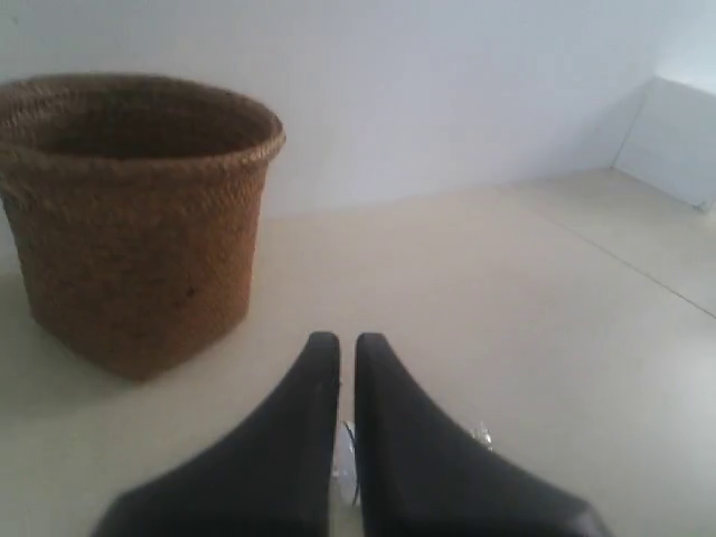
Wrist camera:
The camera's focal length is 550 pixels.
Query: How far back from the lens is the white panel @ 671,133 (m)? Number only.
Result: 1.09
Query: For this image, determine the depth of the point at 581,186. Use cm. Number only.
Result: 108
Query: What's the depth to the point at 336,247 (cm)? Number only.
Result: 76
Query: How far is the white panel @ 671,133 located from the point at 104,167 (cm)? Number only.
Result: 107
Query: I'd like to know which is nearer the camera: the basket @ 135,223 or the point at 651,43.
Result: basket @ 135,223
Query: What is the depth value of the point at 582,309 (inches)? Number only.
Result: 28
